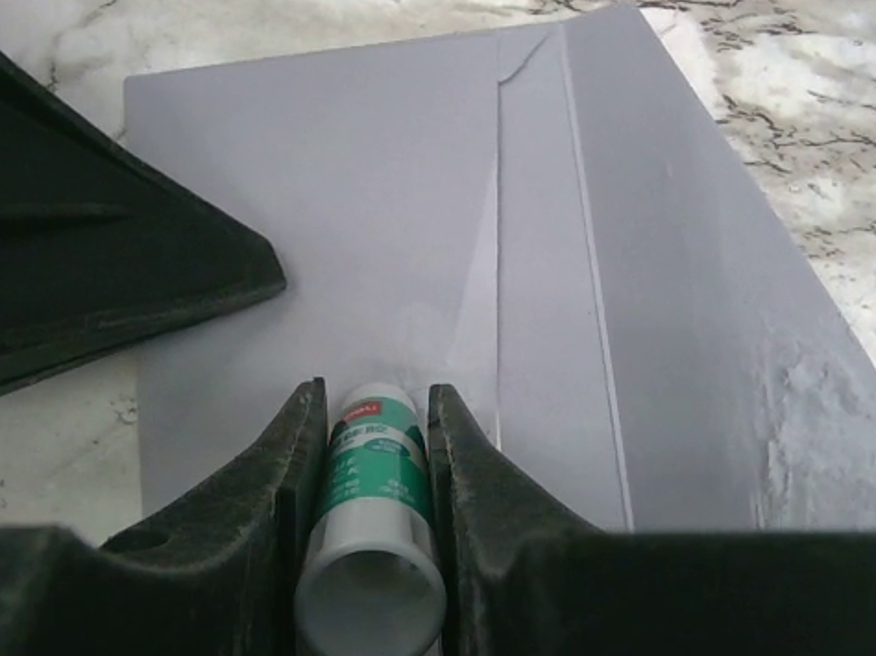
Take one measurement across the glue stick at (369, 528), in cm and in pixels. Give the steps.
Real size: about 1.8 cm
Edge pixels: (316, 517), (434, 543)
Apparent size = sqrt((434 - 316)^2 + (543 - 517)^2) = 121 px
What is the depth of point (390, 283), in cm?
17.2
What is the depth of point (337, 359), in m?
0.17
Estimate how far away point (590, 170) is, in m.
0.17
